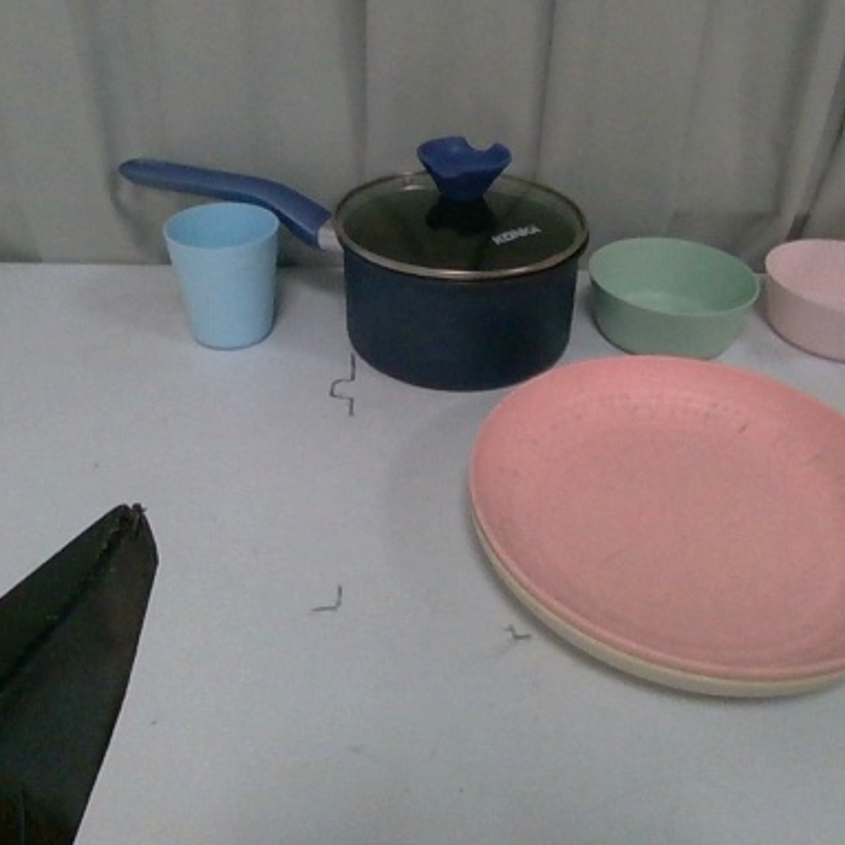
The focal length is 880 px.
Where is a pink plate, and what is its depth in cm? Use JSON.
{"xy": [674, 508], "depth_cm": 46.4}
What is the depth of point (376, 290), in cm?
55.5
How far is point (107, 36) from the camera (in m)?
0.604
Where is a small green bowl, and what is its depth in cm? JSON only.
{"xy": [700, 283], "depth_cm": 65.8}
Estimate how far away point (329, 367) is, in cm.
59.6
